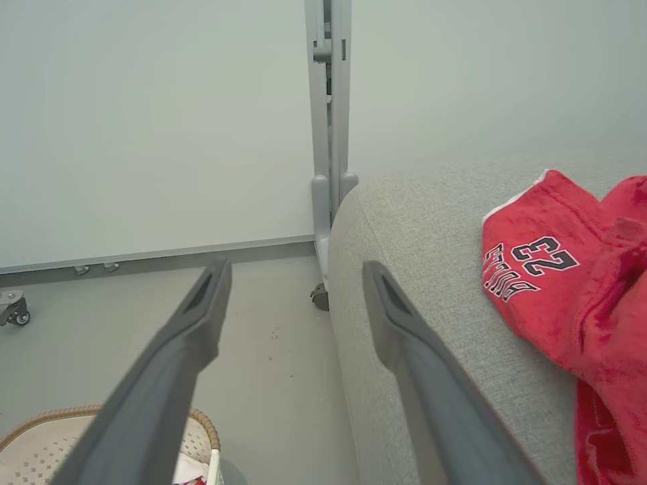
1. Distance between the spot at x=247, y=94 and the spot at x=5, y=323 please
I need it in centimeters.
75.1
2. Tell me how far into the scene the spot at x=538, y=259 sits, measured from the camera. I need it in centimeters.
25.9
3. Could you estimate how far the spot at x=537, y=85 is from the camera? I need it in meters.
0.718
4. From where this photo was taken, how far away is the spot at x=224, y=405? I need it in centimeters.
55.3
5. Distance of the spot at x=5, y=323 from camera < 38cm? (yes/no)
no
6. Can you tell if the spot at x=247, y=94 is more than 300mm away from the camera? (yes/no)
yes
